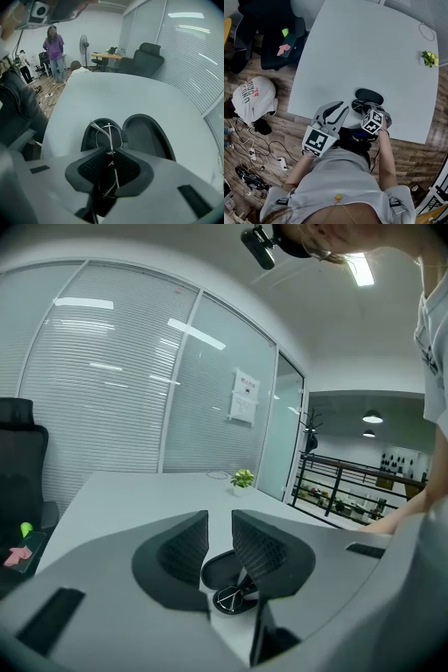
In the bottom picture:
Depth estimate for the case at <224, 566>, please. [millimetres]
Close to 251 millimetres.
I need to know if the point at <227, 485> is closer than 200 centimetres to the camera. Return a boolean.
True
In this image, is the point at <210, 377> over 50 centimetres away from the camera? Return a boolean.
True
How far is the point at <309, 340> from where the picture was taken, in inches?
Its depth is about 75.5 inches.
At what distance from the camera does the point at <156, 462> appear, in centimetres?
Somewhere near 86.5 centimetres.
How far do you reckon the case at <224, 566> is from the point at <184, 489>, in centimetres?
Approximately 50.1 centimetres.
